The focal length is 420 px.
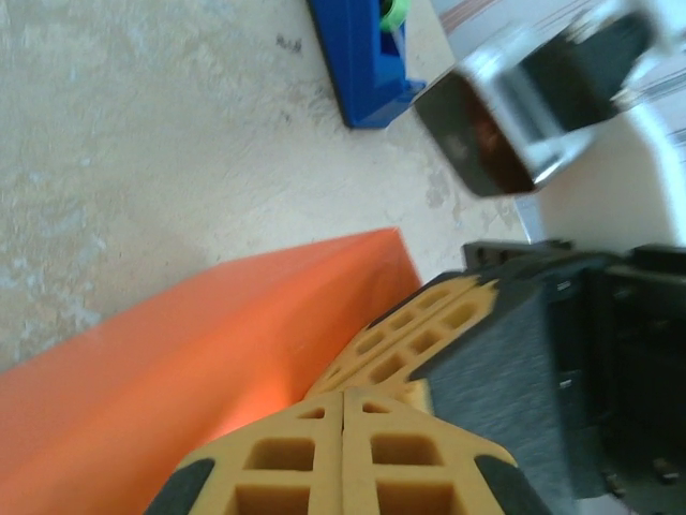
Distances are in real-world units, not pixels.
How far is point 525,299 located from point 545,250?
3.9cm

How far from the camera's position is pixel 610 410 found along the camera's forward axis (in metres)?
0.105

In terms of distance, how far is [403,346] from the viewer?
0.113 metres

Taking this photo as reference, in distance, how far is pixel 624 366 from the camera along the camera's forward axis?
10.3 centimetres

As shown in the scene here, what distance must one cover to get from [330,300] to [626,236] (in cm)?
8.7

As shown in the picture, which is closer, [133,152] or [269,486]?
[269,486]

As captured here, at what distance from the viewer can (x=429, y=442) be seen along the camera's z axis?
70mm

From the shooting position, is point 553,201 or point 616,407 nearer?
point 616,407

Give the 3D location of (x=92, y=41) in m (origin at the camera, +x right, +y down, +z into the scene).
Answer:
(-0.150, -0.130, 0.252)

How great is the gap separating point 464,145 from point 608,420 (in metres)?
0.085

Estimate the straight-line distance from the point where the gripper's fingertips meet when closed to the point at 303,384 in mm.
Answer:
30

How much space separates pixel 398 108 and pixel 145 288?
0.273 metres

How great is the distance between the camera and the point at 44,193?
219 millimetres

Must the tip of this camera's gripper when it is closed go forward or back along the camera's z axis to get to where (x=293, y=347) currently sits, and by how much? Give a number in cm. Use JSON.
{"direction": "forward", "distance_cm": 2.6}

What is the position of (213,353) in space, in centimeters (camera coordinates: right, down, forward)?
(-3.1, 2.5, 10.4)

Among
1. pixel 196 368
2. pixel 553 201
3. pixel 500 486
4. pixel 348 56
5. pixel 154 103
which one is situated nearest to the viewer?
pixel 500 486

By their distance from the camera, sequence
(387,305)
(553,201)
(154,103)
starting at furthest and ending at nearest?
(154,103) → (387,305) → (553,201)

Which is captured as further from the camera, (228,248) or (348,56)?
(348,56)

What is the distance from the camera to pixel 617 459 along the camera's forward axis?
0.105 m

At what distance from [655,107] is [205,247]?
0.616 meters

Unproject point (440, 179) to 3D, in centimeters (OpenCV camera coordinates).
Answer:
(12.1, -8.9, 49.7)

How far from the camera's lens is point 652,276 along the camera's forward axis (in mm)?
97

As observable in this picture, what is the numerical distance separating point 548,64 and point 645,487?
0.104 metres

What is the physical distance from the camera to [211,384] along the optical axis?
10.1 centimetres

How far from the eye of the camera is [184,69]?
0.292 m

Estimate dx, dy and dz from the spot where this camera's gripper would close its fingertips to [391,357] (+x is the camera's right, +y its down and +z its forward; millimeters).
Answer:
(13, -7, 18)

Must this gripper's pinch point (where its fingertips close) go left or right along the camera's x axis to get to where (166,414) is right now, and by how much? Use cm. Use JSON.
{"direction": "left", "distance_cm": 3.9}
